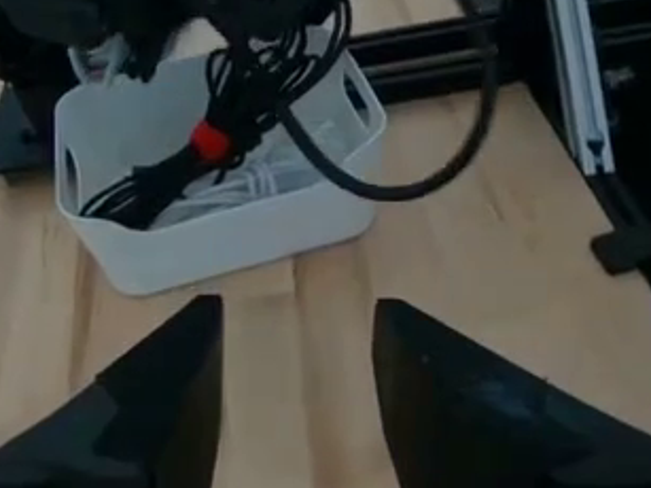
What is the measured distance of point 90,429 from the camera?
0.06 metres

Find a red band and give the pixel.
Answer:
(210, 143)

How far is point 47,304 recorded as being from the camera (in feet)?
1.41

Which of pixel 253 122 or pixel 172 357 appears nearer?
pixel 172 357

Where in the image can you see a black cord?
[465,155]

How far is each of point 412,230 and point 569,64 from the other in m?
0.15

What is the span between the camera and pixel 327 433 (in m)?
0.36

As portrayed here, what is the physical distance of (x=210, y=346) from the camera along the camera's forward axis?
0.287ft

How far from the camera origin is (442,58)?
0.55 metres

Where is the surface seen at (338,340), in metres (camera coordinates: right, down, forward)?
(0.006, 0.054, 0.395)

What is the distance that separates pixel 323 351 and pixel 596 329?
14.6 cm

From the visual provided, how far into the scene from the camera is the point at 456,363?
0.08 m

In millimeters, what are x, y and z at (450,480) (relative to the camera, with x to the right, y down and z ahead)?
(14, 27, 81)

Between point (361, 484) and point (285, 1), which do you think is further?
point (361, 484)

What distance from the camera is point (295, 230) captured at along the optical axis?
0.42m

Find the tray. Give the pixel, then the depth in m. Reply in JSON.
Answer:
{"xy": [117, 242], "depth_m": 0.384}

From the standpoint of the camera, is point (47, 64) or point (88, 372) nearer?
point (88, 372)

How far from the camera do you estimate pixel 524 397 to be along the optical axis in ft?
0.25

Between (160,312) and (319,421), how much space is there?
123 mm

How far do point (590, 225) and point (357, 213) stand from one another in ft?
0.46
